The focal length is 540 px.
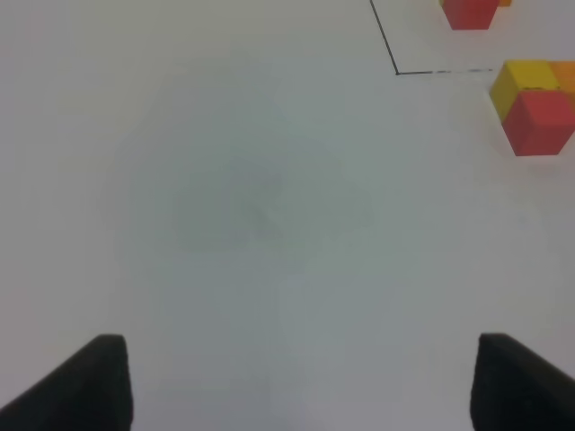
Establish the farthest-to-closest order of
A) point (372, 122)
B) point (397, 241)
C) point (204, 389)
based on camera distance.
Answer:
point (372, 122), point (397, 241), point (204, 389)

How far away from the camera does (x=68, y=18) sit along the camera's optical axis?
1.788ft

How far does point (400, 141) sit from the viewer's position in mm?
477

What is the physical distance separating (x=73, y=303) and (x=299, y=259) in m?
0.161

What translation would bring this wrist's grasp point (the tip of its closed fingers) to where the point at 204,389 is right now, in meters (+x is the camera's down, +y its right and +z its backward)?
(0.079, -0.060, -0.226)

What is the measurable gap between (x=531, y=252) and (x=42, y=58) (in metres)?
0.459

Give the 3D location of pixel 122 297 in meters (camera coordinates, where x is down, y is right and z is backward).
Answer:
(0.055, -0.118, -0.382)

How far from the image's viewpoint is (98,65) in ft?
1.674

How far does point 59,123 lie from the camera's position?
0.468 metres

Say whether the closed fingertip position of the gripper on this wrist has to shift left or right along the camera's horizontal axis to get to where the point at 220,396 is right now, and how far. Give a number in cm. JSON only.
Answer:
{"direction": "left", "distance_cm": 4.9}

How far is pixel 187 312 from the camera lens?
0.377 m

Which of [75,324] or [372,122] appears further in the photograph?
[372,122]

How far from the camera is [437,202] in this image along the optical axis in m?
0.442

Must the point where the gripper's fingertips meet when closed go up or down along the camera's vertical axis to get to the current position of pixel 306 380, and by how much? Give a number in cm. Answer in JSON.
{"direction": "down", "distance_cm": 7.5}

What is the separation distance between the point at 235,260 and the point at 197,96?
17.6cm

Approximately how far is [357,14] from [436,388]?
1.276 feet

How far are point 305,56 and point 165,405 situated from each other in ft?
1.143

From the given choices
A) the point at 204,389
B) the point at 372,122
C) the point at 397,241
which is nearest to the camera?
the point at 204,389

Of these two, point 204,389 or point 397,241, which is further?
point 397,241

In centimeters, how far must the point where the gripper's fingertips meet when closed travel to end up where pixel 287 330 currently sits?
25.5

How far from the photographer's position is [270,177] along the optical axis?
447 mm

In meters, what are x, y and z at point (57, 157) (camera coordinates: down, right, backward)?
(-0.050, -0.192, -0.447)

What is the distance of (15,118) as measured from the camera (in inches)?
18.46

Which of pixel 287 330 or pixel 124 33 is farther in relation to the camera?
pixel 124 33

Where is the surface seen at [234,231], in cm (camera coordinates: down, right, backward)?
(0.9, -4.5, -41.6)

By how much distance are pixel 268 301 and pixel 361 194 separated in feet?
0.397

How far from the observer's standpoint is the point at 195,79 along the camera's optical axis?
0.508 m
